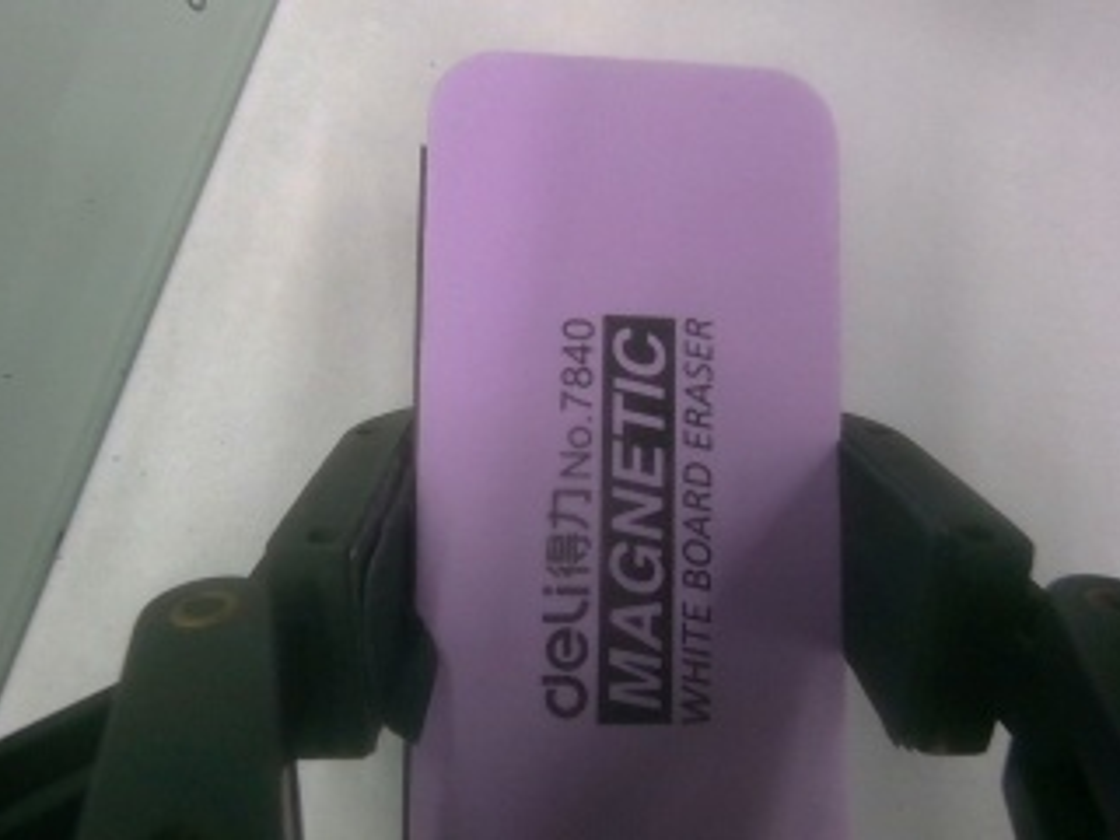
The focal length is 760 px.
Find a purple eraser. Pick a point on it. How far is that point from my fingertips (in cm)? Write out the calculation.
Where the fingertips would meet: at (607, 470), depth ≈ 11.4 cm
Purple eraser: at (631, 400), depth ≈ 8.2 cm
Forward = object depth − fingertip depth = 8.2 − 11.4 = -3.2 cm
Right of the fingertips ≈ 0.0 cm
Down from the fingertips ≈ -1.0 cm
Total distance = √(forward² + right² + down²) = √((-3.2)² + 0.0² + (-1.0)²) = 3.4 cm
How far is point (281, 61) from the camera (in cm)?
13.7
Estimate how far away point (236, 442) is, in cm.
12.2
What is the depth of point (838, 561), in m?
0.083
